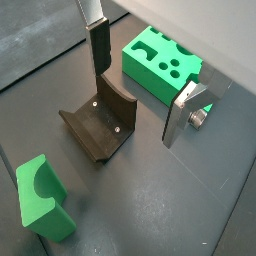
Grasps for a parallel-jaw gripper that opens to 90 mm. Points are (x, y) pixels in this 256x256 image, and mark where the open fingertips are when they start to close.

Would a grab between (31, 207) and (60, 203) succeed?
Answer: No

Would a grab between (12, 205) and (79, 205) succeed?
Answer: Yes

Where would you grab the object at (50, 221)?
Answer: [[11, 209], [65, 182]]

